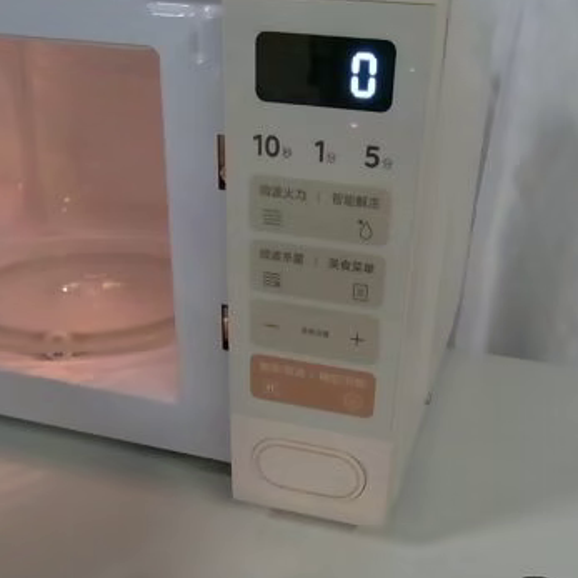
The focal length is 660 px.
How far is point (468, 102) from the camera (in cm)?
34.1
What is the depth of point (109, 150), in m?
0.594
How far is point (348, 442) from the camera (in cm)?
30.8
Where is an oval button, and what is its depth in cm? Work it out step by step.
Pixel: (305, 468)
Edges: (253, 458), (364, 480)
Size in pixels = √((364 − 253)² + (480 − 458)²) = 113 px
Real size ≈ 5.6 cm
Depth = focal length × real size ÷ size in pixels = 660 × 5.6 ÷ 113 = 32.7 cm
